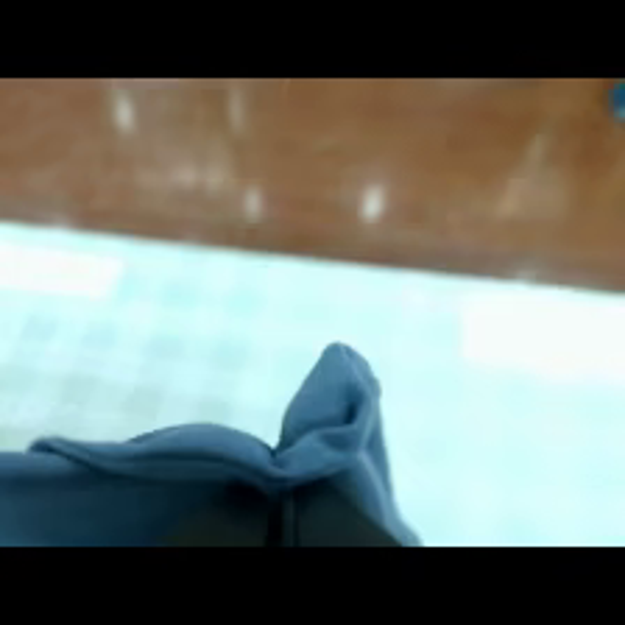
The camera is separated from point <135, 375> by 743 mm.
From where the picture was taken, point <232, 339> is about 764 mm away.
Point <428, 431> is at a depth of 685 mm.
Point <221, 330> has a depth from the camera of 772 mm.
